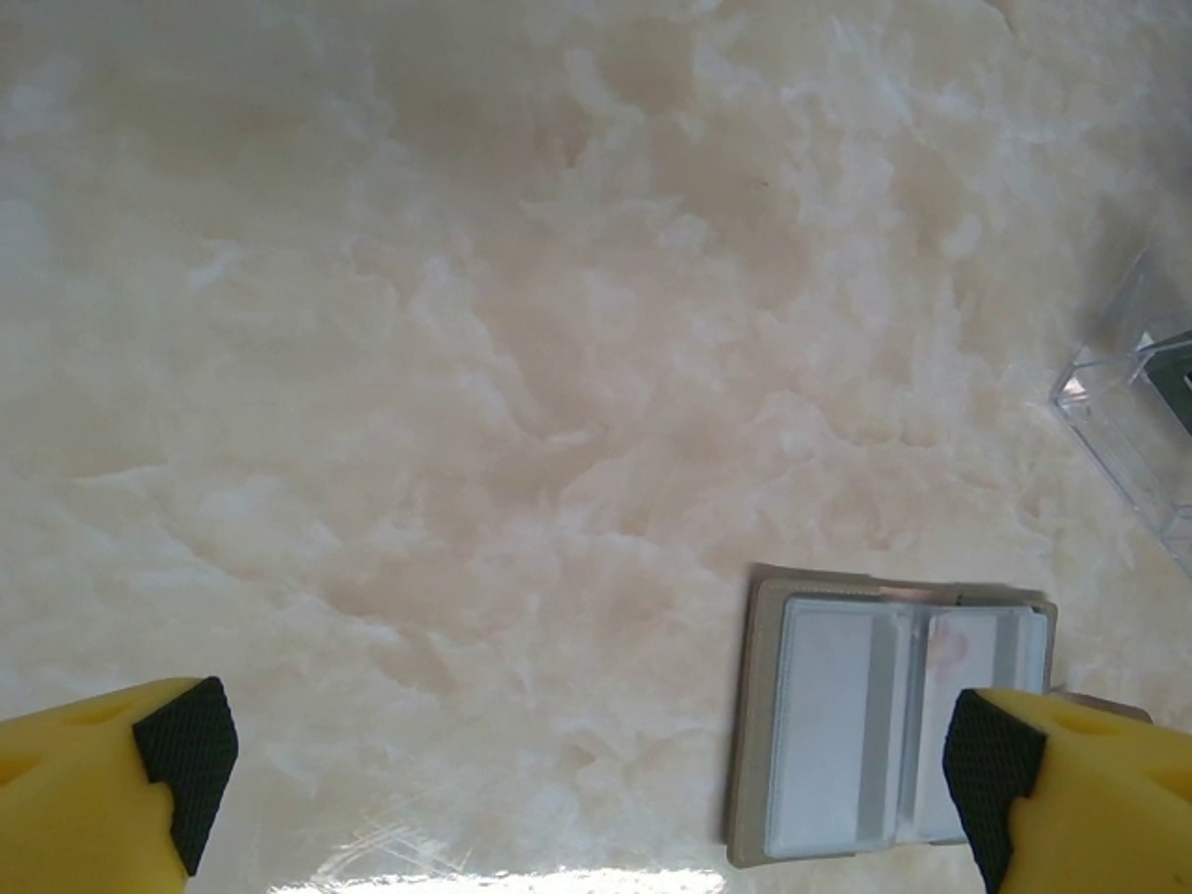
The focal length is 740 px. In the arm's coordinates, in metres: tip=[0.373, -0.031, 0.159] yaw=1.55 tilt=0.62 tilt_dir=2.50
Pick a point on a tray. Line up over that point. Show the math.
Tray: at (1137, 410)
Going straight down, the gripper lands at: (409, 579)
Error right in the image ≈ 0.339 m
Error up in the image ≈ 0.068 m
Image right, in the arm's axes = (cos(yaw), sin(yaw)) = (cos(1.55), sin(1.55)) = (0.021, 1.000)
Image up, in the arm's axes = (-sin(yaw), cos(yaw)) = (-1.000, 0.021)
Move = error right × image right + error up × image up = 0.339 × (0.021, 1.000) + 0.068 × (-1.000, 0.021) = (-0.061, 0.340) m
Target = tip + move = (0.373, -0.031) + (-0.061, 0.340) = (0.312, 0.309) m
Length of the move = √((-0.061)² + 0.340²) = 0.345 m
Lined up already (within 0.02 m)? 0.345 ≥ 0.02, so no
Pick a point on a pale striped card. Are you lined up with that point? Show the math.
Pale striped card: at (829, 717)
Going straight down, the gripper lands at: (409, 579)
Error right in the image ≈ 0.154 m
Error up in the image ≈ -0.057 m
Image right, in the arm's axes = (cos(yaw), sin(yaw)) = (cos(1.55), sin(1.55)) = (0.021, 1.000)
Image up, in the arm's axes = (-sin(yaw), cos(yaw)) = (-1.000, 0.021)
Move = error right × image right + error up × image up = 0.154 × (0.021, 1.000) + (-0.057) × (-1.000, 0.021) = (0.060, 0.153) m
Target = tip + move = (0.373, -0.031) + (0.060, 0.153) = (0.433, 0.122) m
Length of the move = √(0.060² + 0.153²) = 0.164 m
Lined up (within 0.02 m)? 0.164 ≥ 0.02, so no
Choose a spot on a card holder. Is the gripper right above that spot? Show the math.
Card holder: at (755, 727)
Going straight down, the gripper lands at: (409, 579)
Error right in the image ≈ 0.123 m
Error up in the image ≈ -0.057 m
Image right, in the arm's axes = (cos(yaw), sin(yaw)) = (cos(1.55), sin(1.55)) = (0.021, 1.000)
Image up, in the arm's axes = (-sin(yaw), cos(yaw)) = (-1.000, 0.021)
Move = error right × image right + error up × image up = 0.123 × (0.021, 1.000) + (-0.057) × (-1.000, 0.021) = (0.060, 0.122) m
Target = tip + move = (0.373, -0.031) + (0.060, 0.122) = (0.433, 0.091) m
Length of the move = √(0.060² + 0.122²) = 0.136 m
Lined up (within 0.02 m)? 0.136 ≥ 0.02, so no
